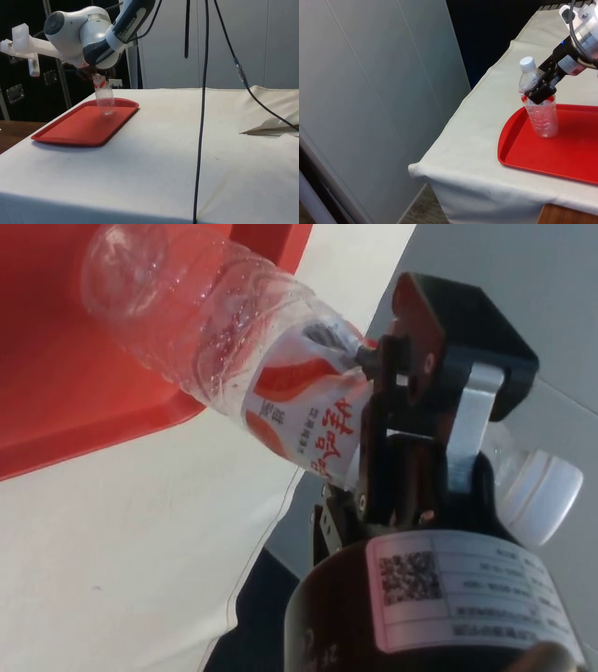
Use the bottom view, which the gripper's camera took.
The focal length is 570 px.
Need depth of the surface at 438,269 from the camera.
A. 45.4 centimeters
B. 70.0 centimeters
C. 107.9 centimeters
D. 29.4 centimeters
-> C
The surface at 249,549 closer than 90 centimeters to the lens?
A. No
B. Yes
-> B
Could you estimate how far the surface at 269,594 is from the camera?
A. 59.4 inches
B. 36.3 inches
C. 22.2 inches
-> A
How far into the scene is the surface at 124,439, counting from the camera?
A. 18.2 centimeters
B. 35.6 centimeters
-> B
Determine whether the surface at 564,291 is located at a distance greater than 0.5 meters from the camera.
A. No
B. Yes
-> B
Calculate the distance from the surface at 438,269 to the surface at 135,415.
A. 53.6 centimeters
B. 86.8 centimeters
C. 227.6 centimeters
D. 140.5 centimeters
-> B
